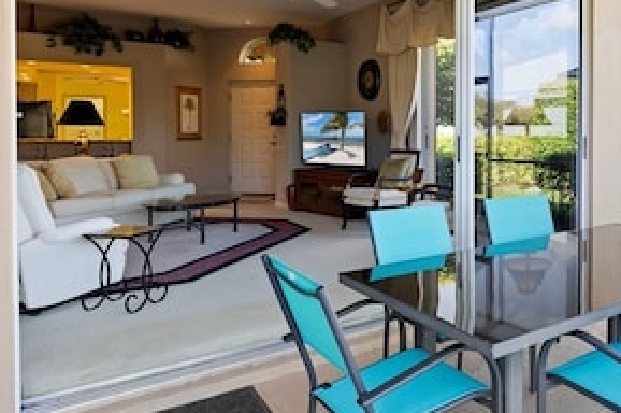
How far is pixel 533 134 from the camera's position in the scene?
12.8ft

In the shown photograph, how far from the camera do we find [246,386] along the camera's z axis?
2775 millimetres

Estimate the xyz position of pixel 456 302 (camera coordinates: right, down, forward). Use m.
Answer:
(0.48, 0.31, 1.71)

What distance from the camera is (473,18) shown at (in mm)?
3202

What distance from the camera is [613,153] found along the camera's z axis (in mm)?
3772

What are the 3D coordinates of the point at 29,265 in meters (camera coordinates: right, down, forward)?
(-1.64, 0.32, 4.00)

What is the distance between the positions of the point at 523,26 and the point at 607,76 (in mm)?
794

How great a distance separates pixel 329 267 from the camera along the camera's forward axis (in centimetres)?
486

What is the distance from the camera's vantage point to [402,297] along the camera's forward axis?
1.77 metres

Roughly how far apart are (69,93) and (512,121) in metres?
7.21

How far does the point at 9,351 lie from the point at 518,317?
193cm

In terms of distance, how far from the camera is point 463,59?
10.6 ft

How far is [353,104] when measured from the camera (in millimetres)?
8051

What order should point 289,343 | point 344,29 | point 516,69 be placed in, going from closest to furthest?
point 289,343 < point 516,69 < point 344,29

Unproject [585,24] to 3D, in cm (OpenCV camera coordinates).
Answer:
(210, -139, 358)

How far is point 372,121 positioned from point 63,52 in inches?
178

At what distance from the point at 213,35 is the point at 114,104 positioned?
1920 mm

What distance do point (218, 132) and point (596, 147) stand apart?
23.7 feet

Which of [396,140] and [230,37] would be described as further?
[230,37]

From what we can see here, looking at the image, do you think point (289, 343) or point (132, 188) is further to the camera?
point (132, 188)

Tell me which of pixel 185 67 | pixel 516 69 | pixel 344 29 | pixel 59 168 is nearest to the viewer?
pixel 516 69

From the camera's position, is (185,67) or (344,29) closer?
(344,29)

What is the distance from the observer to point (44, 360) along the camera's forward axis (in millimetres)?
3210
